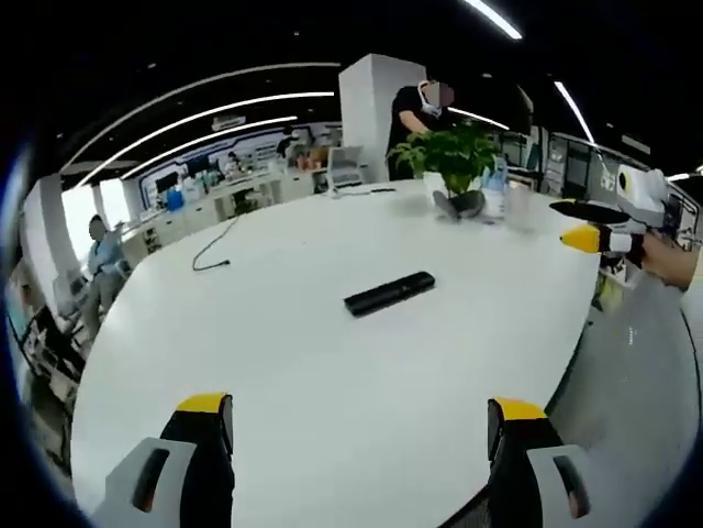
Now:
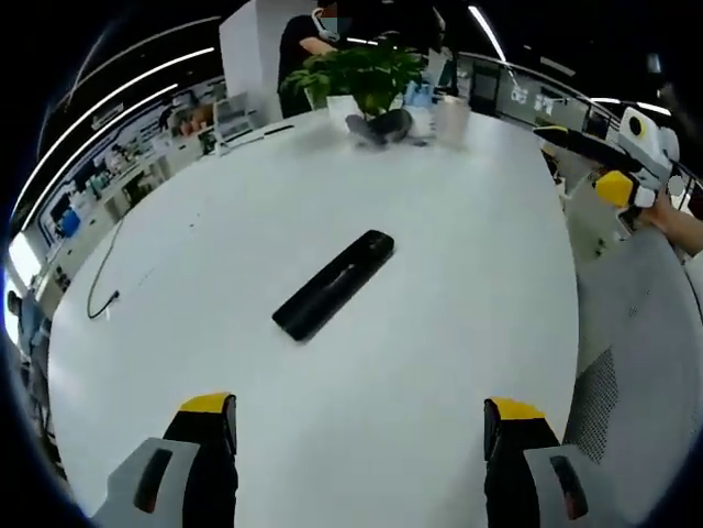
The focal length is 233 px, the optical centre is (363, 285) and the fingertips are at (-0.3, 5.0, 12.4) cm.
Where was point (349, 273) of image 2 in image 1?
[402, 290]
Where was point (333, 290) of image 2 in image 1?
[387, 296]
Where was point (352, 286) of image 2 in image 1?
[401, 297]
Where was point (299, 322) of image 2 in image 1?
[359, 307]
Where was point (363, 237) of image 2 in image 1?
[416, 274]
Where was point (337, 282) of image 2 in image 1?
[392, 293]
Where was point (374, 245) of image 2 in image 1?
[424, 280]
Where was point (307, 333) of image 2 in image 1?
[363, 312]
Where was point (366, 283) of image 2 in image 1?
[410, 299]
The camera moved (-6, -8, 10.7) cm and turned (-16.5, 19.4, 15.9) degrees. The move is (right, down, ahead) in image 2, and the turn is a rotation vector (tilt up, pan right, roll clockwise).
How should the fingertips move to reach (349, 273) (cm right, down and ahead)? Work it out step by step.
Same point in image 1: (402, 290)
Lens distortion: small
With the camera's turn undone = (402, 290) rotated by (16.5, -19.4, -15.9) degrees = (313, 221)
Shift in y = 221 - 273 = -52 px
Pixels from centre = 221 - 285 = -64 px
Depth = (focal length × move down - pixels from centre × move ahead) / shift = (233 × (-8) - (-64) × 10.7) / (-52) = (-1864 - (-684.8)) / (-52) = -1179.2 / (-52) = 22.7 cm
Right of the camera = (x - centre x) × depth / focal length = (349 - 363) × 22.7 / 233 = -1.4 cm
Down from the camera = (y - centre y) × depth / focal length = (273 - 285) × 22.7 / 233 = -1.2 cm
Offset = (right, down, depth) - fingertips = (-1.4, -1.2, 22.7) - (-0.3, 5.0, 12.4) = (-1.1, -6.2, 10.3) cm
Between the fingers? no
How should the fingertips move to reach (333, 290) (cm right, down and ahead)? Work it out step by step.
Same point in image 1: (387, 296)
Lens distortion: small
With the camera's turn undone = (387, 296) rotated by (16.5, -19.4, -15.9) degrees = (299, 231)
Shift in y = 231 - 290 = -59 px
Pixels from centre = 231 - 285 = -54 px
Depth = (focal length × move down - pixels from centre × move ahead) / shift = (233 × (-8) - (-54) × 10.7) / (-59) = (-1864 - (-577.8)) / (-59) = -1286.2 / (-59) = 21.8 cm
Right of the camera = (x - centre x) × depth / focal length = (333 - 363) × 21.8 / 233 = -2.8 cm
Down from the camera = (y - centre y) × depth / focal length = (290 - 285) × 21.8 / 233 = 0.5 cm
Offset = (right, down, depth) - fingertips = (-2.8, 0.5, 21.8) - (-0.3, 5.0, 12.4) = (-2.5, -4.5, 9.4) cm
Between the fingers? no
